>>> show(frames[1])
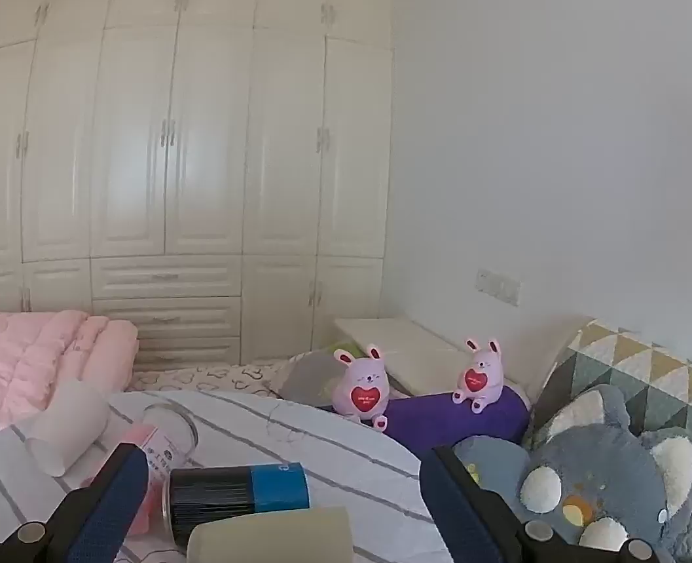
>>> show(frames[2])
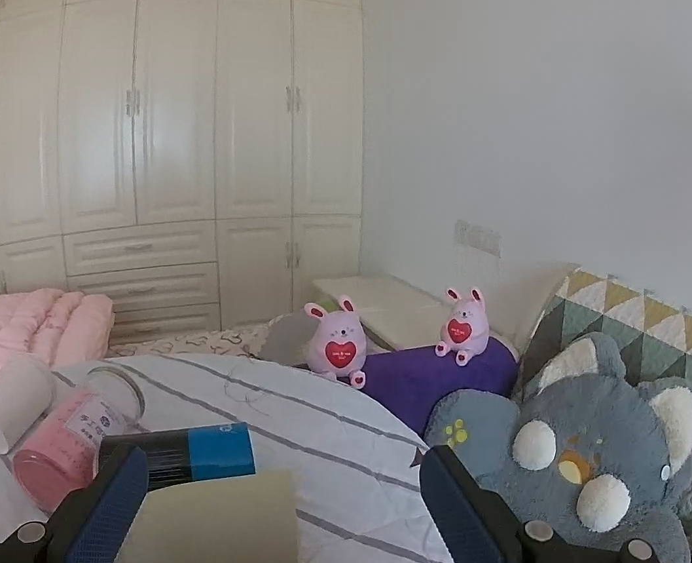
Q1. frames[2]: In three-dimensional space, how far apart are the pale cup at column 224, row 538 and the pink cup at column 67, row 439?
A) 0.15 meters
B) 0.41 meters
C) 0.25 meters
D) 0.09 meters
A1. A)

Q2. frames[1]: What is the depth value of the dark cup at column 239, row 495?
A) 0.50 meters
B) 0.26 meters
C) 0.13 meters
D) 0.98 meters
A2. B)

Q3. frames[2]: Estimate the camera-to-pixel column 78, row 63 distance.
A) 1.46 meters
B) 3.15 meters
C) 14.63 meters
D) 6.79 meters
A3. A)

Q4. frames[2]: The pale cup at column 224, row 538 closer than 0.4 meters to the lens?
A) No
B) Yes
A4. B)

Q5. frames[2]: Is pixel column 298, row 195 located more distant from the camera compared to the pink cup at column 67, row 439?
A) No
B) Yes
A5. B)

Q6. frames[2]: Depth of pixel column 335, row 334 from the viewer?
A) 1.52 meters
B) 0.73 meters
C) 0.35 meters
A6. B)

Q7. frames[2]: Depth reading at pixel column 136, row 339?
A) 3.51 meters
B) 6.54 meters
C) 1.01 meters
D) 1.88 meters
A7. D)

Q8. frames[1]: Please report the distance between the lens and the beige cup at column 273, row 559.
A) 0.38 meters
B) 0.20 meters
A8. B)

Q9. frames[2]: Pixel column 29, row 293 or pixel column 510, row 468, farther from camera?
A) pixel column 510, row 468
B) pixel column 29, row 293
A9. B)

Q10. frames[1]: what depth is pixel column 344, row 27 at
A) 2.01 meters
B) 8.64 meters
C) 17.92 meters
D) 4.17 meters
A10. A)

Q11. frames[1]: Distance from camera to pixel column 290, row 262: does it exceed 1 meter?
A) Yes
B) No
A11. A)

